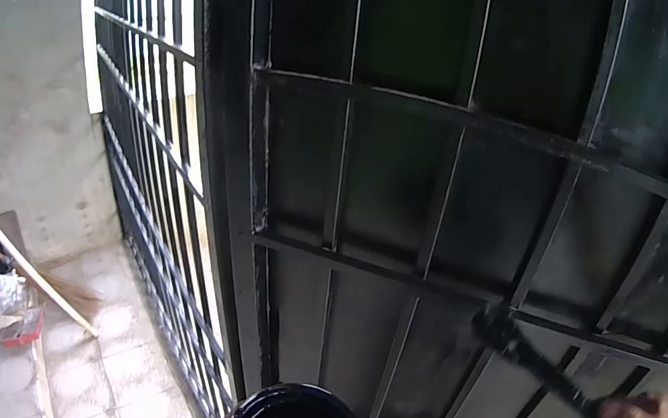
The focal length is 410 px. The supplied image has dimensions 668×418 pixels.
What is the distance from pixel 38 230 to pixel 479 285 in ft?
7.636

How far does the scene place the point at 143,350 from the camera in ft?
5.238

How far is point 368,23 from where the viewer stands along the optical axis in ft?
1.135

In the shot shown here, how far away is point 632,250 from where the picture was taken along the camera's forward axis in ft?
1.170

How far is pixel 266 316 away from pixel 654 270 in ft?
1.762

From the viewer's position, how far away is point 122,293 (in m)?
1.909

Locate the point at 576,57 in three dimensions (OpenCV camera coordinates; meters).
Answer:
(0.210, -0.136, 0.295)

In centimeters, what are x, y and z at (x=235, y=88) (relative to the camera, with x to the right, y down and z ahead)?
(-10.2, -12.7, 40.8)

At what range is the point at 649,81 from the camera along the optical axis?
27.2 cm

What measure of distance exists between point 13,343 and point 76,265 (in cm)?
80.9

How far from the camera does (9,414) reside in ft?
3.365

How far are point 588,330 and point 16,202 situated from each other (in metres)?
2.437

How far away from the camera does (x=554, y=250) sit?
0.399 m

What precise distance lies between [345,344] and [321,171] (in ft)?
0.917

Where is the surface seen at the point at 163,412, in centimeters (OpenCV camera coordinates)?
(-67.4, 79.0, 137.6)

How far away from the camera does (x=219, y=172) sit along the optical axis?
47.9cm

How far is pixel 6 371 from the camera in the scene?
118.0 centimetres
